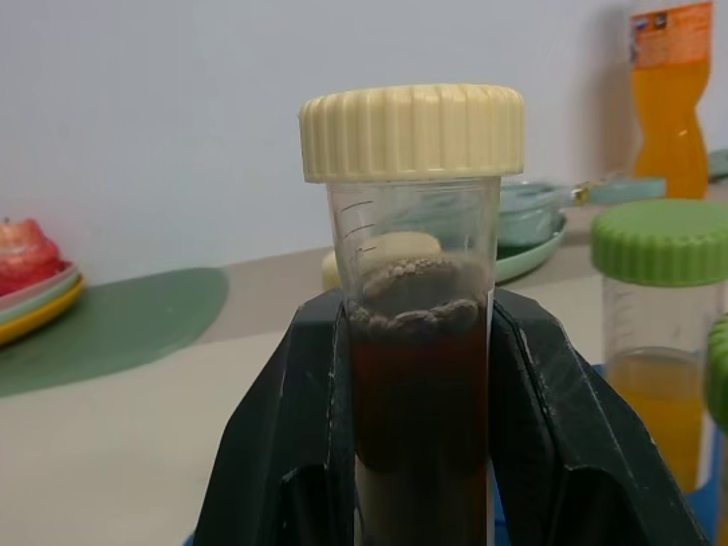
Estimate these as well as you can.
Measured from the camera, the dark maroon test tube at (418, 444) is 80 millimetres away.
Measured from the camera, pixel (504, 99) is 69 millimetres away.
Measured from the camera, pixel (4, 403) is 357 millimetres away.
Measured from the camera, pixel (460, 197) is 74 millimetres away.
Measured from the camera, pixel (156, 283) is 541 millimetres away.
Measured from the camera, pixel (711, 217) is 123 millimetres away.
